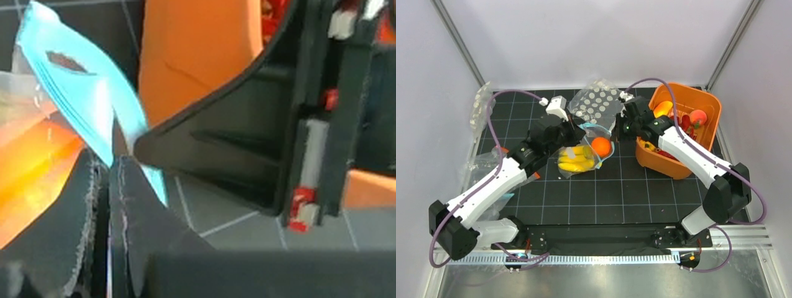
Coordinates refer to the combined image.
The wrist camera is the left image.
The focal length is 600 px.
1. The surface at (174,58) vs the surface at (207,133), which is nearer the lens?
The surface at (207,133)
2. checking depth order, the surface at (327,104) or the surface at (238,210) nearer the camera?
The surface at (327,104)
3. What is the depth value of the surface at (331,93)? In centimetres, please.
24.6 cm
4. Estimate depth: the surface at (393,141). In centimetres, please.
23.8 cm
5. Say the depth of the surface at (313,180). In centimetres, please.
24.3 cm
